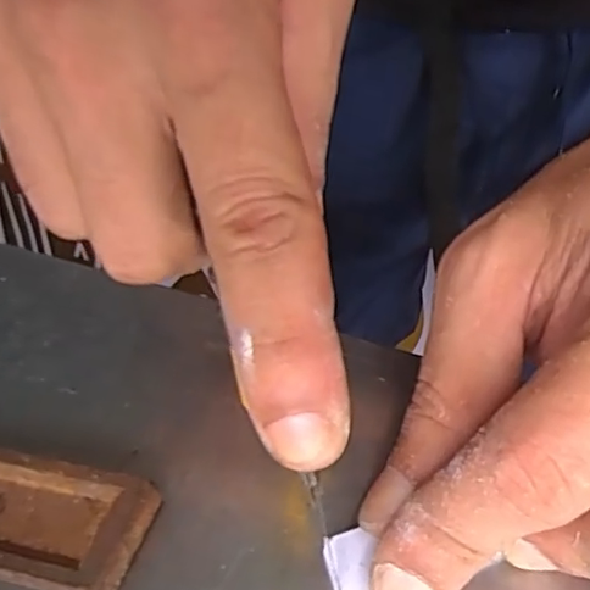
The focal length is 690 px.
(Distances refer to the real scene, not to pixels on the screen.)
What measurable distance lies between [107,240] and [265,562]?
0.076 meters

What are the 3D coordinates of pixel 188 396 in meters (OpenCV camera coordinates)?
(-0.027, 0.027, 0.183)

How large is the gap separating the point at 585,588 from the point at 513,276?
6.3cm

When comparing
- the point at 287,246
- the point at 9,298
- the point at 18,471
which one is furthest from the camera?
the point at 9,298

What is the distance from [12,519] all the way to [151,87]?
0.098 metres

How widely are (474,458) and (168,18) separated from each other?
0.090m

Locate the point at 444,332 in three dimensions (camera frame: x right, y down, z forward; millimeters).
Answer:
(32, 8, 143)

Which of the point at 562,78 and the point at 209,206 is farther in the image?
the point at 562,78

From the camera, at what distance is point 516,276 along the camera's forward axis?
0.138m

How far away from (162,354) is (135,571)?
62 mm

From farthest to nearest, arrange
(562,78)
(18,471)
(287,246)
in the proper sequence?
(562,78), (18,471), (287,246)

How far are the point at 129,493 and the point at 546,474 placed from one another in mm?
92

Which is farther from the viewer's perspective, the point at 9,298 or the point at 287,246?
the point at 9,298

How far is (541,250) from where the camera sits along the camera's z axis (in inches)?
5.39

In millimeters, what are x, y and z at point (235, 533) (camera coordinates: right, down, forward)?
(-12, 53, 150)

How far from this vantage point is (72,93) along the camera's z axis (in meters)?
0.133

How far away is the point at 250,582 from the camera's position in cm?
14.2

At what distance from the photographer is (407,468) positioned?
137mm

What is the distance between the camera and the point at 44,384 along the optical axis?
19.5 centimetres

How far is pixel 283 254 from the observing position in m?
0.123

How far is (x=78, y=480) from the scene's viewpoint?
158 mm

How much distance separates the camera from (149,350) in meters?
0.194

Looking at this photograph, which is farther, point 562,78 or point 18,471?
point 562,78
